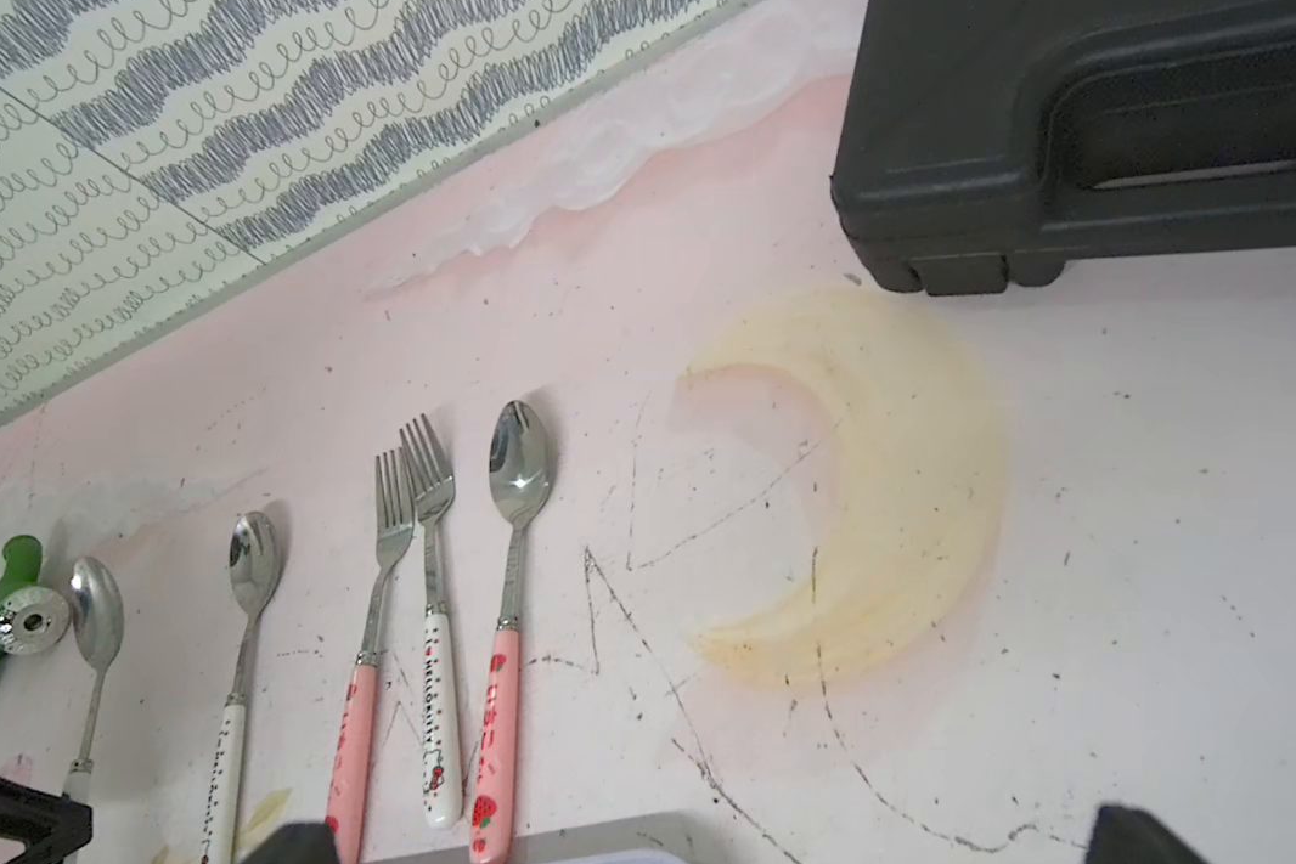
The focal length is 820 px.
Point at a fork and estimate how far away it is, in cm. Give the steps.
Pixel: (434, 473)
Endpoints: (424, 414), (450, 827)
Apparent size = √((450 − 424)² + (827 − 414)²) = 414 px
Real size ≈ 19.1 cm
Depth = focal length × real size / apparent size = 820 × 19.1 / 414 = 37.8 cm
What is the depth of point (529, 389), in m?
0.407
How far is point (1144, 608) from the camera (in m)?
0.241
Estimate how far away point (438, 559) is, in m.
0.382
